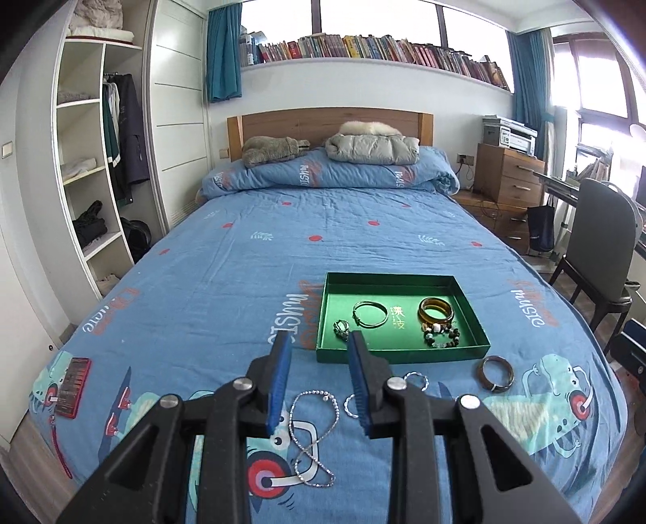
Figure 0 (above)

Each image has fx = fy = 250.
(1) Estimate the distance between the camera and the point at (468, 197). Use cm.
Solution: 150
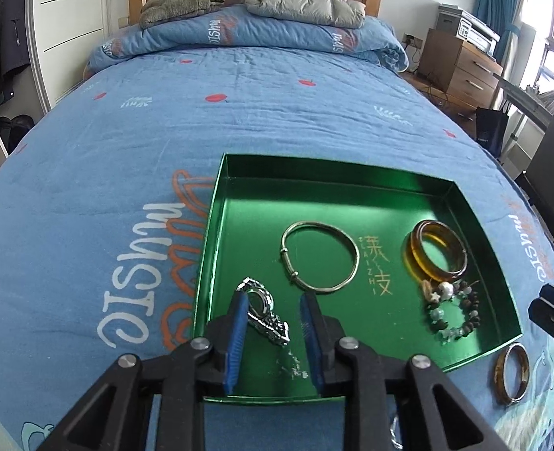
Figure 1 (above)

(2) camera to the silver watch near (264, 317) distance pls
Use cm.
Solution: 16
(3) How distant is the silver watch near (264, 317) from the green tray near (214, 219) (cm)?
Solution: 9
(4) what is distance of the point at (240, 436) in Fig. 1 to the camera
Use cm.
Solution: 11
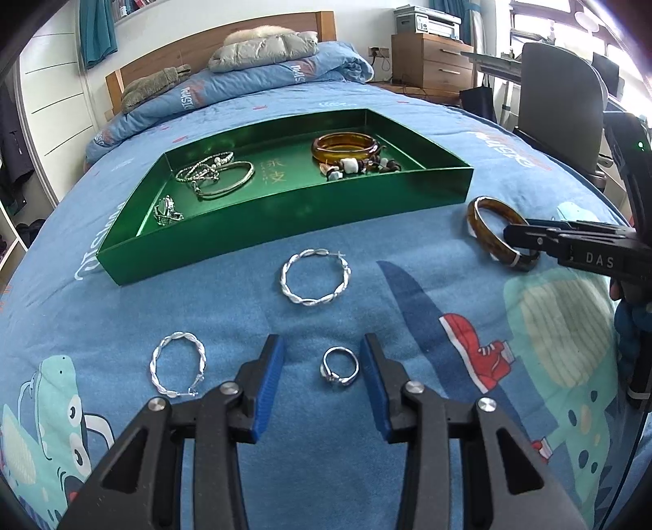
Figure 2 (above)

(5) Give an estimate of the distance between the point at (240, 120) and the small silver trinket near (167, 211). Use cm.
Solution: 40
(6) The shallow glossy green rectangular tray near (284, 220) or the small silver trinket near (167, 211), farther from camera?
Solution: small silver trinket
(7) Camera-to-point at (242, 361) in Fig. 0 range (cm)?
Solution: 38
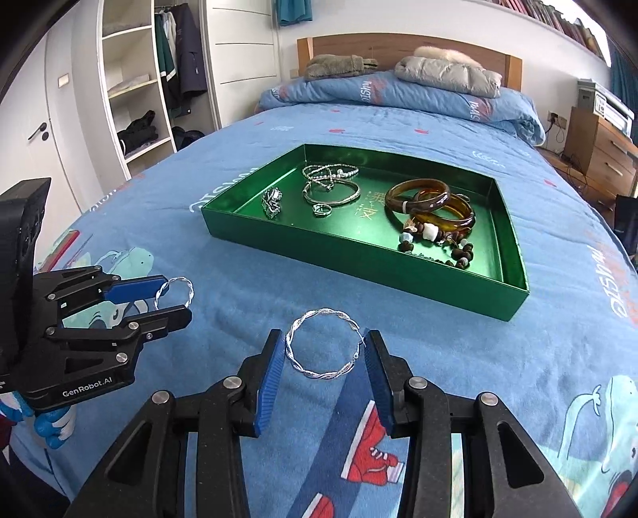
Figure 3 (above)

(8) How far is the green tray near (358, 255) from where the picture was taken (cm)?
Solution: 17
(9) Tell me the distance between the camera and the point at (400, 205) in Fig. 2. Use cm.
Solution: 17
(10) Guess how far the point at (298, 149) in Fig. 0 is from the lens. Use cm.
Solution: 135
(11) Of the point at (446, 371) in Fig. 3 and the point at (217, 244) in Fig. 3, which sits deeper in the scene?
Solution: point at (217, 244) in Fig. 3
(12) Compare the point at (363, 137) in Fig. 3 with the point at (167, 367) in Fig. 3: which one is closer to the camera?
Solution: point at (167, 367) in Fig. 3
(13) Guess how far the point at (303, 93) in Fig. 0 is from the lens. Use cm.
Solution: 149
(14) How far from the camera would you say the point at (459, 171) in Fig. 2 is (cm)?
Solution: 16
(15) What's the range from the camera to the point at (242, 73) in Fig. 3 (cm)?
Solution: 118
